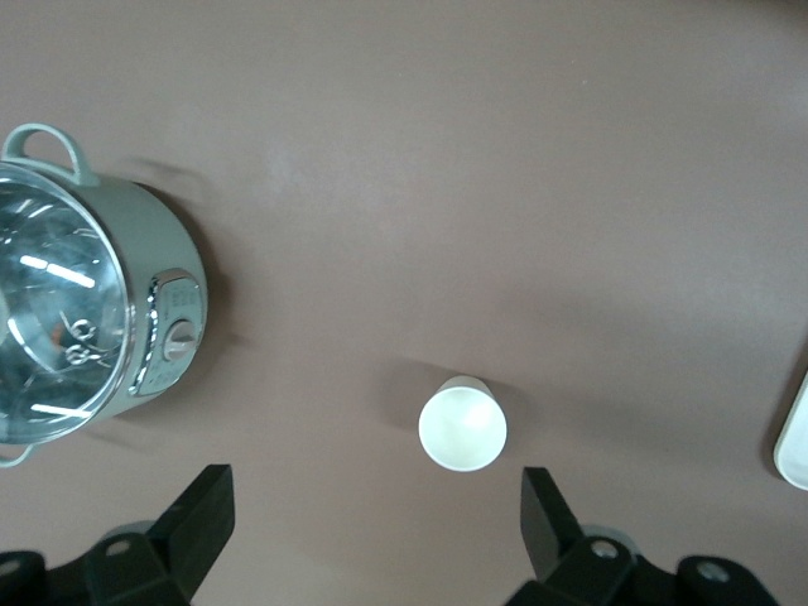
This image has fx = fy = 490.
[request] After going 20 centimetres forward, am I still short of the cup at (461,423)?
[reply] Yep
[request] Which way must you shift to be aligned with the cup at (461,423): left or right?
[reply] Right
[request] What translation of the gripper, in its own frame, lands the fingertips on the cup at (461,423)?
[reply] Right by 5.8 centimetres, down by 6.6 centimetres, forward by 27.5 centimetres
